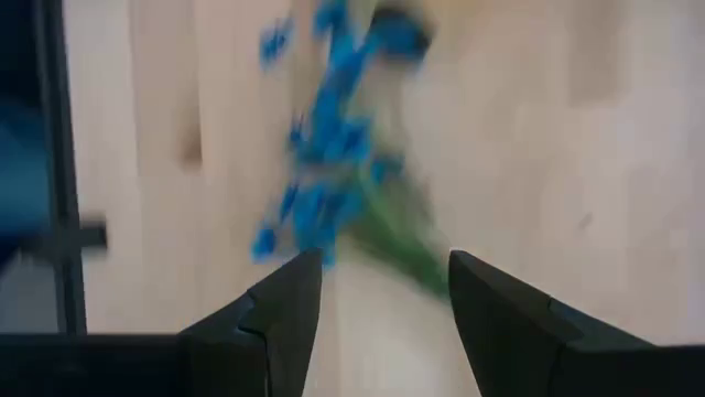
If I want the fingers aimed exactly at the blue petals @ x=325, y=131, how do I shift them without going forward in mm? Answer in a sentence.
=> Translate 33 millimeters left and 10 millimeters up.
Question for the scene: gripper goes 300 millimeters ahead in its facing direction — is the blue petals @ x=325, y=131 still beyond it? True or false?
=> false
